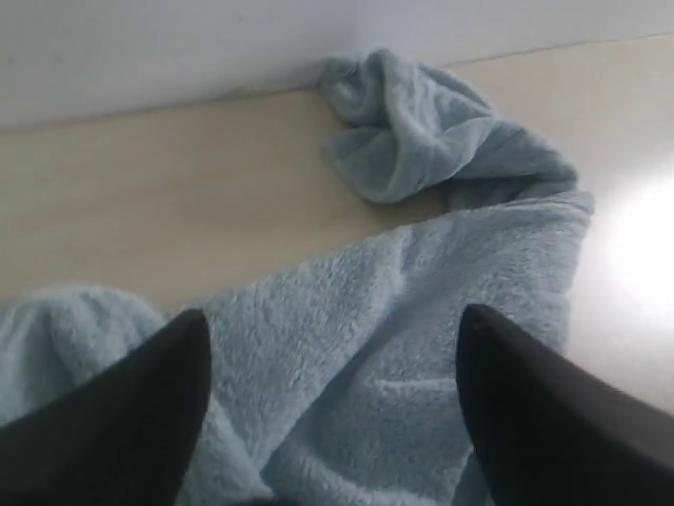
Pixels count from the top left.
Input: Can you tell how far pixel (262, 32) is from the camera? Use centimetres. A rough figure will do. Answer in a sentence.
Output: In this image, the depth of pixel (262, 32) is roughly 31 cm.
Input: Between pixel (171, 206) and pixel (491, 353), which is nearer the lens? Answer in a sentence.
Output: Of pixel (491, 353) and pixel (171, 206), the lower depth value goes to pixel (491, 353).
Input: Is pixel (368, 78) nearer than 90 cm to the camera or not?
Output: Yes
